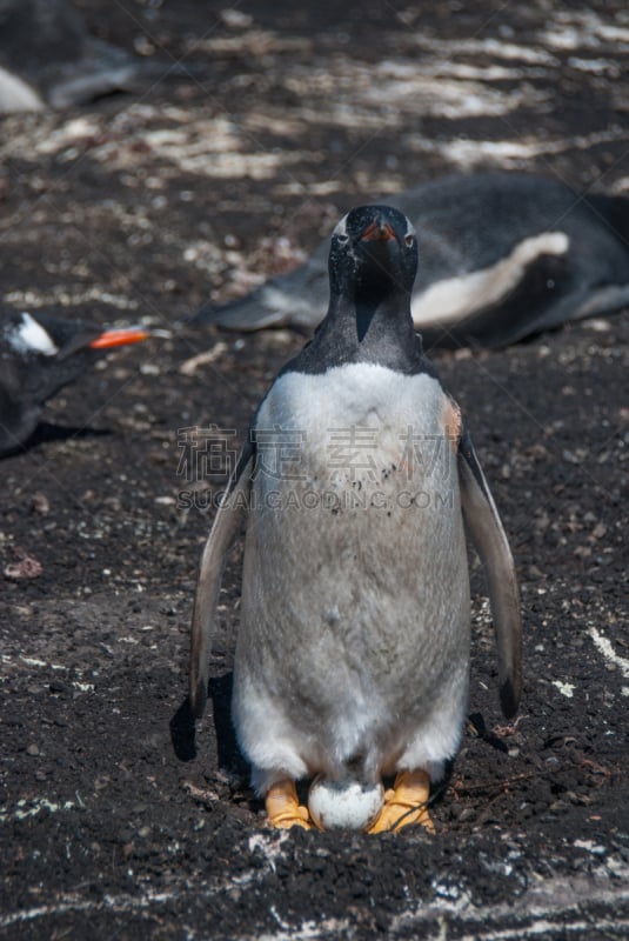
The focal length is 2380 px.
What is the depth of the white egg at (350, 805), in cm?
514.1
